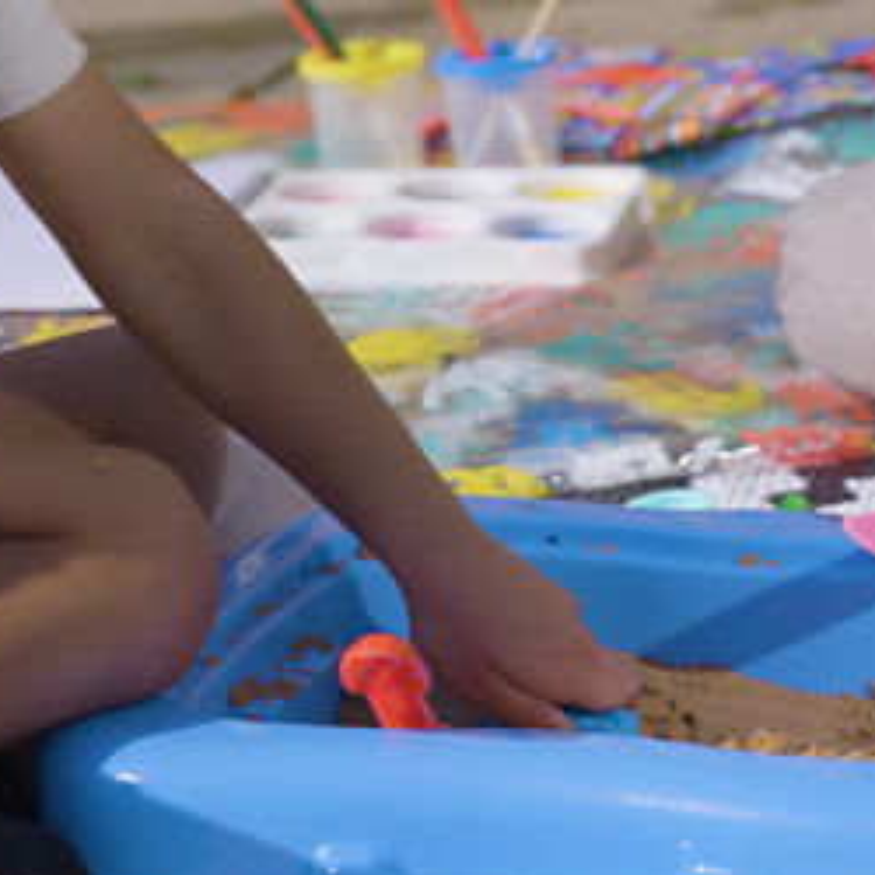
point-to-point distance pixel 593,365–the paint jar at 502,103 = 0.37 metres.
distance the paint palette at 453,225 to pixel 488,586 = 0.64 metres.
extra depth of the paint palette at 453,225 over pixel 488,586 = 0.61 metres.
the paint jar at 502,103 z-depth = 1.70 metres.
